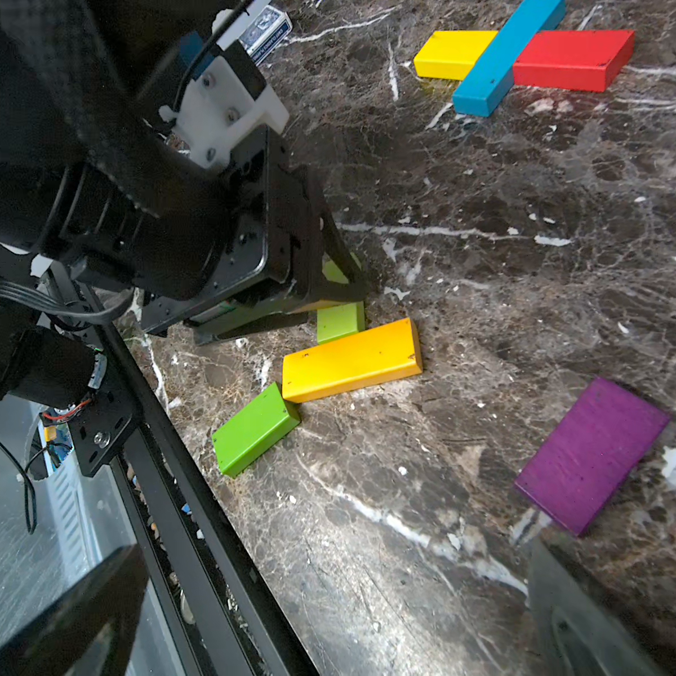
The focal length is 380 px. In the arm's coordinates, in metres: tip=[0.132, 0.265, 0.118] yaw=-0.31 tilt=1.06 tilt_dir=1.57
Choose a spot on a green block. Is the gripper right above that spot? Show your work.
Green block: pixel (253, 430)
Where the gripper would land: (441, 572)
Gap right in the picture ~ -0.109 m
Gap up in the picture ~ 0.075 m
Picture right, in the arm's axes = (cos(yaw), sin(yaw)) = (cos(-0.31), sin(-0.31)) = (0.952, -0.305)
Picture up, in the arm's axes = (-sin(yaw), cos(yaw)) = (0.305, 0.952)
Move = gap right * picture right + gap up * picture up = -0.109 * (0.952, -0.305) + 0.075 * (0.305, 0.952) = (-0.081, 0.105) m
New position = tip + move = (0.132, 0.265) + (-0.081, 0.105) = (0.051, 0.370) m
Length of the move = sqrt((-0.081)**2 + 0.105**2) = 0.133 m
Lined up (within 0.02 m)? 0.133 >= 0.02, so no
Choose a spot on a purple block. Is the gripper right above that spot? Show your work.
Purple block: pixel (610, 428)
Where the gripper would land: (441, 572)
Gap right in the picture ~ 0.080 m
Gap up in the picture ~ 0.049 m
Picture right, in the arm's axes = (cos(yaw), sin(yaw)) = (cos(-0.31), sin(-0.31)) = (0.952, -0.305)
Picture up, in the arm's axes = (-sin(yaw), cos(yaw)) = (0.305, 0.952)
Move = gap right * picture right + gap up * picture up = 0.080 * (0.952, -0.305) + 0.049 * (0.305, 0.952) = (0.091, 0.022) m
New position = tip + move = (0.132, 0.265) + (0.091, 0.022) = (0.223, 0.287) m
Length of the move = sqrt(0.091**2 + 0.022**2) = 0.094 m
Lined up (within 0.02 m)? 0.094 >= 0.02, so no
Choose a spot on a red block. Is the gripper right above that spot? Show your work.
Red block: pixel (568, 59)
Where the gripper would land: (441, 572)
Gap right in the picture ~ 0.123 m
Gap up in the picture ~ 0.263 m
Picture right, in the arm's axes = (cos(yaw), sin(yaw)) = (cos(-0.31), sin(-0.31)) = (0.952, -0.305)
Picture up, in the arm's axes = (-sin(yaw), cos(yaw)) = (0.305, 0.952)
Move = gap right * picture right + gap up * picture up = 0.123 * (0.952, -0.305) + 0.263 * (0.305, 0.952) = (0.197, 0.213) m
New position = tip + move = (0.132, 0.265) + (0.197, 0.213) = (0.329, 0.478) m
Length of the move = sqrt(0.197**2 + 0.213**2) = 0.290 m
Lined up (within 0.02 m)? 0.290 >= 0.02, so no
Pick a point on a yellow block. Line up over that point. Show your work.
Yellow block: pixel (377, 355)
Where the gripper would land: (441, 572)
Gap right in the picture ~ -0.019 m
Gap up in the picture ~ 0.104 m
Picture right, in the arm's axes = (cos(yaw), sin(yaw)) = (cos(-0.31), sin(-0.31)) = (0.952, -0.305)
Picture up, in the arm's axes = (-sin(yaw), cos(yaw)) = (0.305, 0.952)
Move = gap right * picture right + gap up * picture up = -0.019 * (0.952, -0.305) + 0.104 * (0.305, 0.952) = (0.014, 0.105) m
New position = tip + move = (0.132, 0.265) + (0.014, 0.105) = (0.146, 0.370) m
Length of the move = sqrt(0.014**2 + 0.105**2) = 0.106 m
Lined up already (within 0.02 m)? 0.106 >= 0.02, so no
